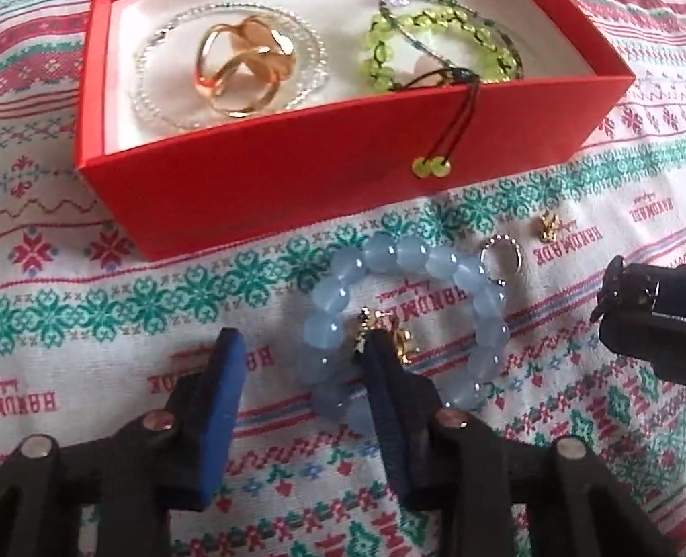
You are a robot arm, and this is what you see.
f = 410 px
Q1. How much is the distance from point column 502, row 203 to point column 527, row 185? Measure in centimetres. A rough figure will do.
A1. 2cm

Q2. Point column 527, row 185 closer than 10cm to the lens?
A2. no

Q3. How far off is point column 230, row 338 from whoever took this picture? Measure in centimetres. A rough figure will do.
A3. 11cm

Q4. Distance, point column 271, row 187 to point column 107, row 316? Measure in centimetres. A rough figure will do.
A4. 7cm

Q5. For this image, is point column 271, row 187 less than 30cm away from the camera?
A5. yes

Q6. Answer this for the image: point column 502, row 203 closer to the camera than point column 107, row 316?
A6. no

